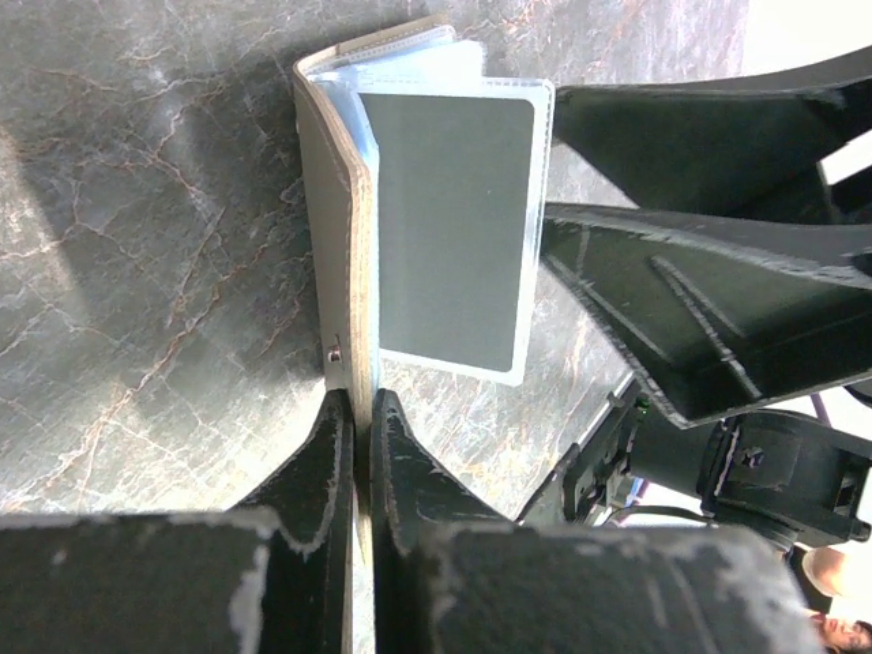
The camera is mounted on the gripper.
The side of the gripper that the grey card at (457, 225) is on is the right.
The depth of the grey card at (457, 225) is 15.8 cm.
